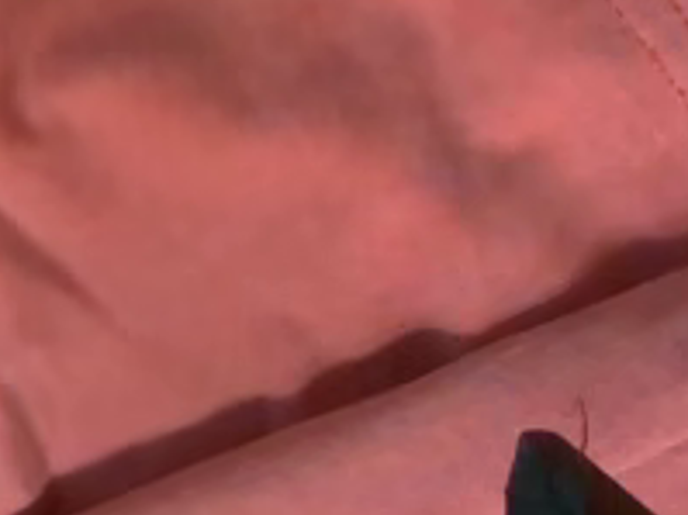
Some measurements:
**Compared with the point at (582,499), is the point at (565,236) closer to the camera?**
No.

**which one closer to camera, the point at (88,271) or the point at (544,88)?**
point at (544,88)

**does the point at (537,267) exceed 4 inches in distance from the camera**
Yes.

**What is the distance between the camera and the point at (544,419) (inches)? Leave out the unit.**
7.2

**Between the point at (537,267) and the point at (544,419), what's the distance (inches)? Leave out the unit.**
1.0

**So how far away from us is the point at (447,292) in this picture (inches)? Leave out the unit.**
7.1

